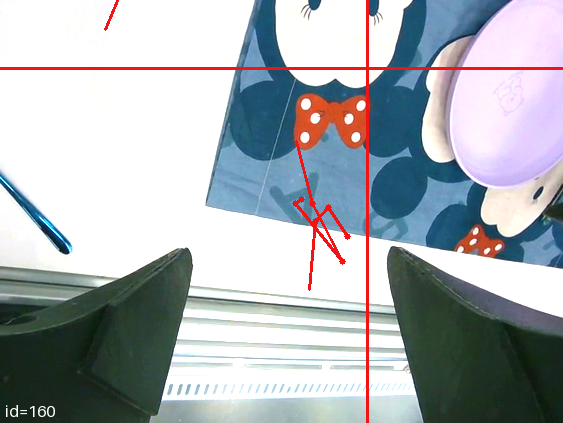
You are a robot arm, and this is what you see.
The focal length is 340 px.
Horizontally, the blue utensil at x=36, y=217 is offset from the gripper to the left.
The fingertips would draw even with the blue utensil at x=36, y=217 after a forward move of 3.8 in.
